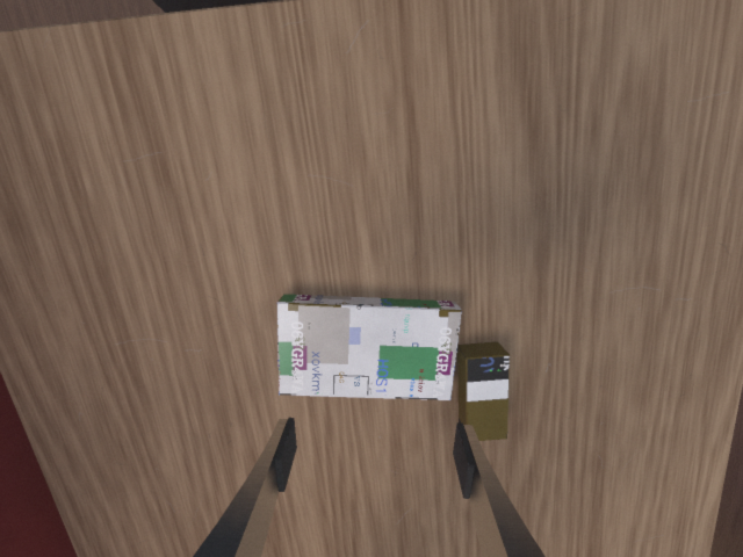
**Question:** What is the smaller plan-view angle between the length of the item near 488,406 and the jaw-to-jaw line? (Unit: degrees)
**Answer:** 85°

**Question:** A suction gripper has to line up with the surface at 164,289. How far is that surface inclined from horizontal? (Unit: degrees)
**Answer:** 0°

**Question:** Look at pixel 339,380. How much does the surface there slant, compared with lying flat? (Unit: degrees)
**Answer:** 0°

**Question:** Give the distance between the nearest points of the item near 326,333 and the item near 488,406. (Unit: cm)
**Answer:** 0.7 centimetres

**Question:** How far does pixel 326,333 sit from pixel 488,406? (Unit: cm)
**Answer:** 13.7 centimetres

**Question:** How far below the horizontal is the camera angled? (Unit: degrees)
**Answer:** 76°

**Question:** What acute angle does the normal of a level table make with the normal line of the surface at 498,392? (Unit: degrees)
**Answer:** 0°

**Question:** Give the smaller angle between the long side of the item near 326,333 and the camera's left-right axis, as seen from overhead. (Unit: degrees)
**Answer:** 3°

